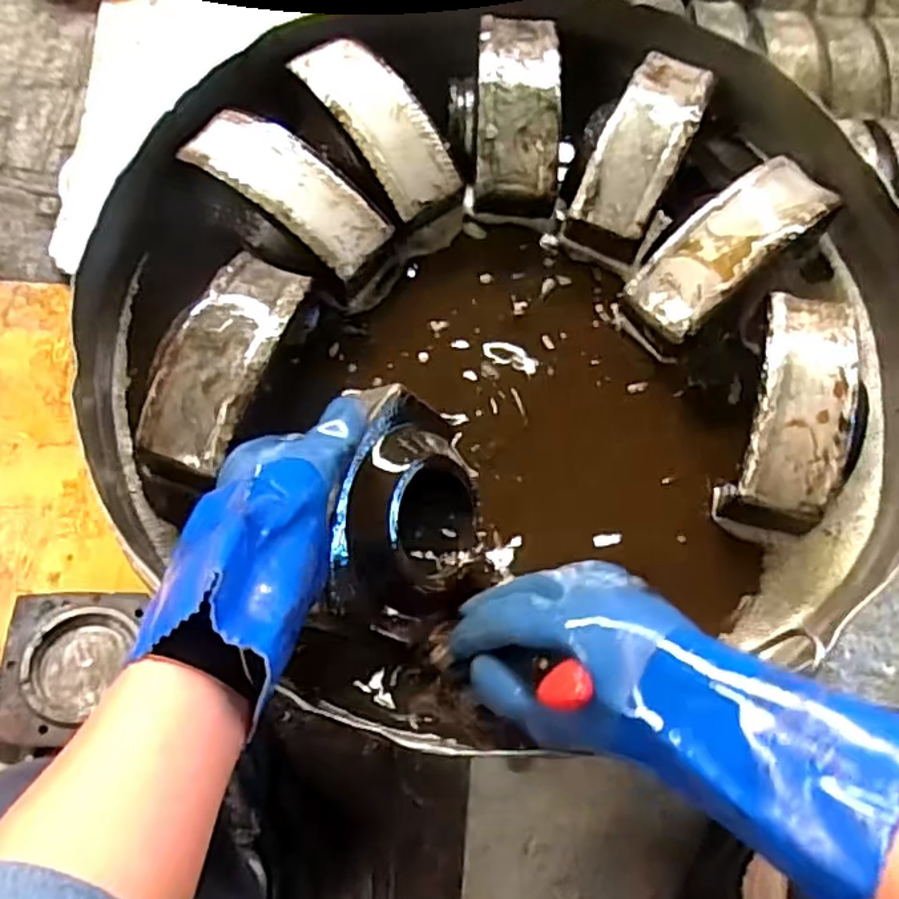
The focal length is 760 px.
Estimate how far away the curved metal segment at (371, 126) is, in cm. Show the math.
Edges: (320, 46), (441, 208)
True size ~ 15.7 cm
Apparent size = sqrt((441 - 320)**2 + (208 - 46)**2) = 202 px
Distance from the camera = focal length * true size / apparent size = 760 * 15.7 / 202 = 59.1 cm
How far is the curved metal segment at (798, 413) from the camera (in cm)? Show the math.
Edges: (835, 301), (769, 530)
True size ~ 16.4 cm
Apparent size = sqrt((835 - 769)**2 + (530 - 301)**2) = 238 px
Distance from the camera = focal length * true size / apparent size = 760 * 16.4 / 238 = 52.4 cm
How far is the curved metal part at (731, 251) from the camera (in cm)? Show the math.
Edges: (642, 323), (809, 177)
True size ~ 16.3 cm
Apparent size = sqrt((809 - 642)**2 + (323 - 177)**2) = 222 px
Distance from the camera = focal length * true size / apparent size = 760 * 16.3 / 222 = 55.8 cm
